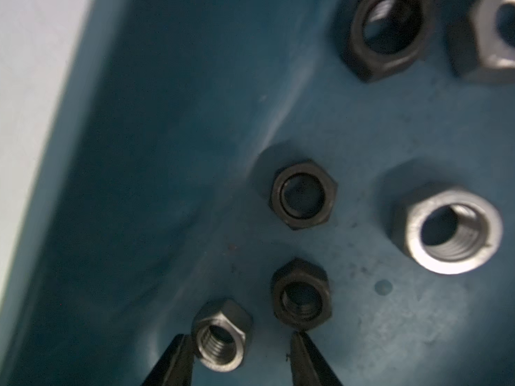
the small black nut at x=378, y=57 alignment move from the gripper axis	Right by 3.9 cm, up by 9.4 cm
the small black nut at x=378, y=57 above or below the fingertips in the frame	Above
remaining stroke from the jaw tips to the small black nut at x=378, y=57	1.2 cm
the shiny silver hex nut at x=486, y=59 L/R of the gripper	Right
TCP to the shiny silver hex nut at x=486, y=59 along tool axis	0.8 cm
